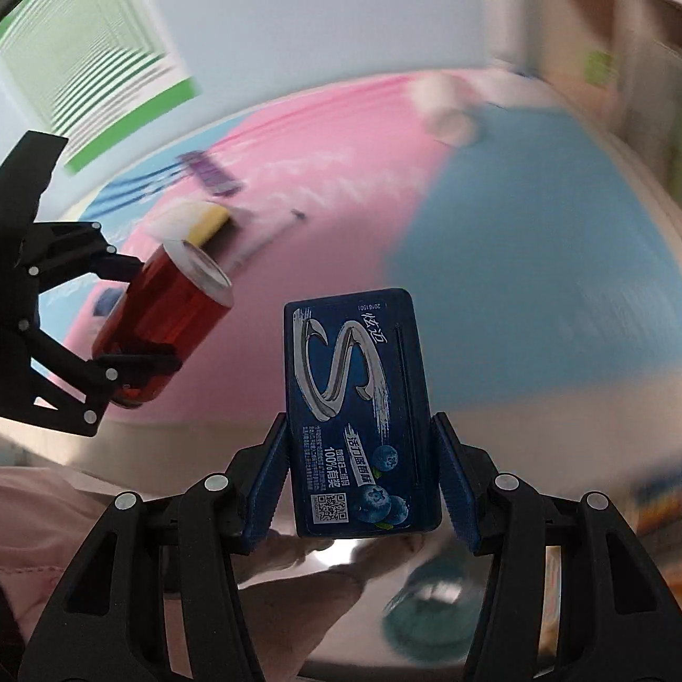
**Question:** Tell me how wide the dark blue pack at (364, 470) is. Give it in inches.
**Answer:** 1.9 inches

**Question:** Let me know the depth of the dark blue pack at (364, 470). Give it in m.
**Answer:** 0.098 metres

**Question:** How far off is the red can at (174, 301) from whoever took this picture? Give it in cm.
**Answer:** 16.3 centimetres

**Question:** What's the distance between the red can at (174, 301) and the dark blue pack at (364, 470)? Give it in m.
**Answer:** 0.143 metres

